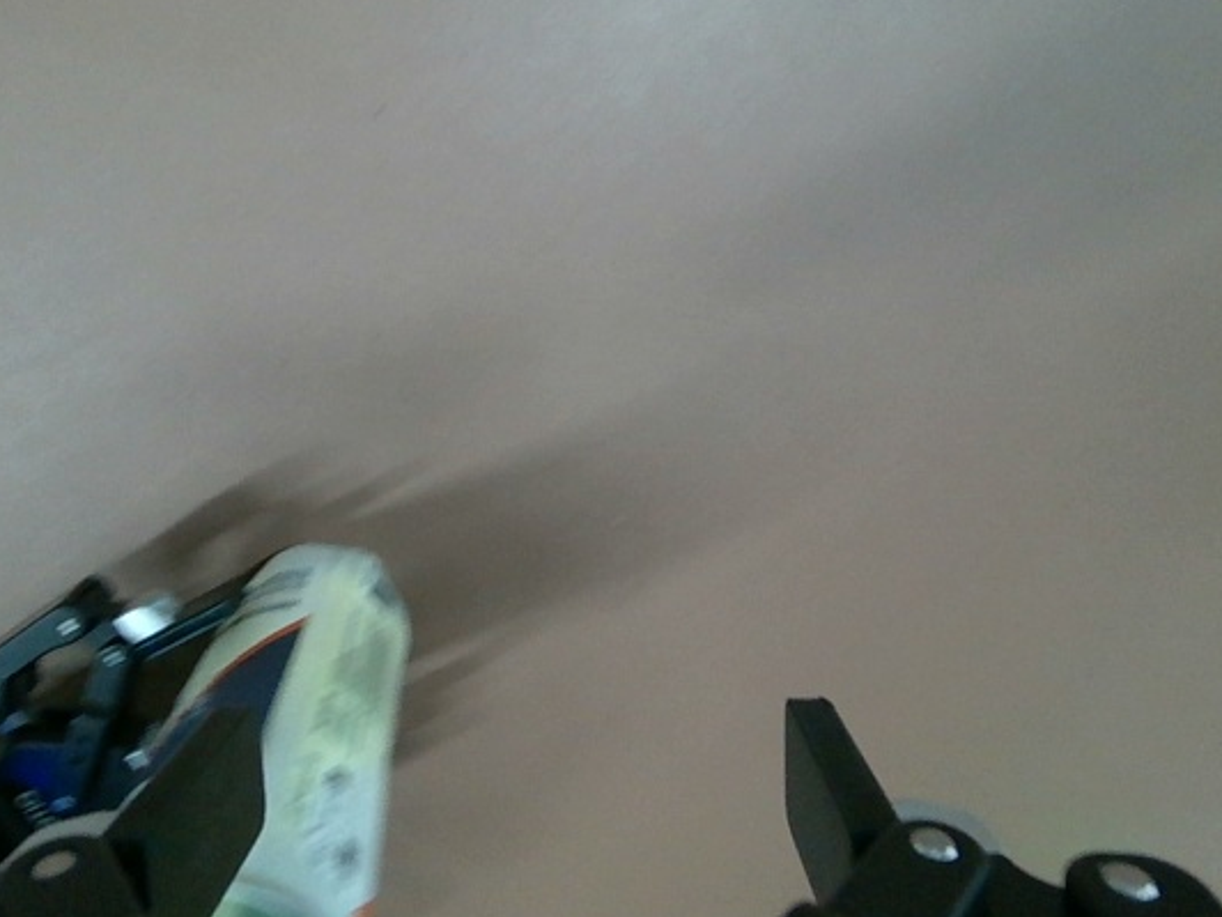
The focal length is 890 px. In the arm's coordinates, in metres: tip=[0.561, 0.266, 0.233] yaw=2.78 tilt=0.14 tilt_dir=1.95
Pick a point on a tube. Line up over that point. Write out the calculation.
Tube: at (304, 757)
Spot straight below the gripper: (503, 411)
Error right in the picture: about -0.064 m
Error up in the picture: about -0.070 m
Picture right, in the arm's axes = (cos(yaw), sin(yaw)) = (cos(2.78), sin(2.78)) = (-0.935, 0.354)
Picture up, in the arm's axes = (-sin(yaw), cos(yaw)) = (-0.354, -0.935)
Move = error right * picture right + error up * picture up = -0.064 * (-0.935, 0.354) + (-0.070) * (-0.354, -0.935) = (0.085, 0.043) m
New position = tip + move = (0.561, 0.266) + (0.085, 0.043) = (0.646, 0.309) m
Distance to move = sqrt(0.085^2 + 0.043^2) = 0.095 m
Lined up before moving (within 0.02 m)? 0.095 >= 0.02, so no
